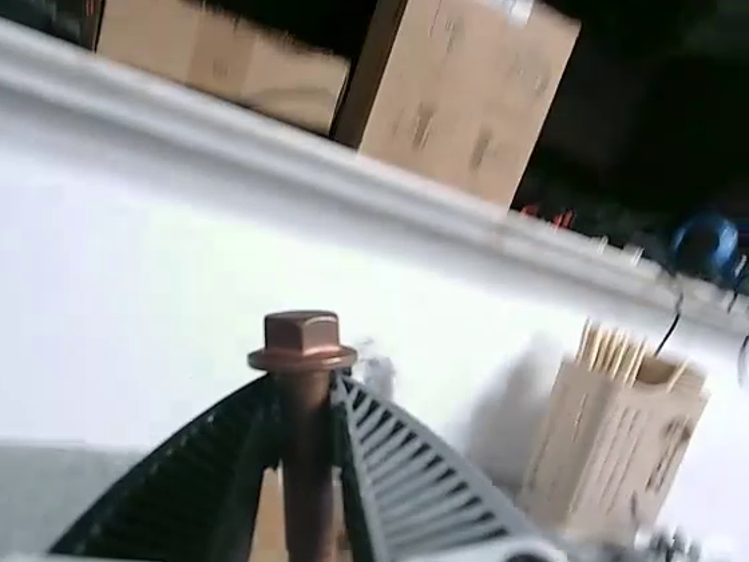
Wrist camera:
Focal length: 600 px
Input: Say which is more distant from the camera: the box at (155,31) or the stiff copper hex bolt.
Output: The box, by depth.
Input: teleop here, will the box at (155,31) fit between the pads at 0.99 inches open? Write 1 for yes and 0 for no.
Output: 0
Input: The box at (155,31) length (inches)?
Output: 7.7 inches end to end.
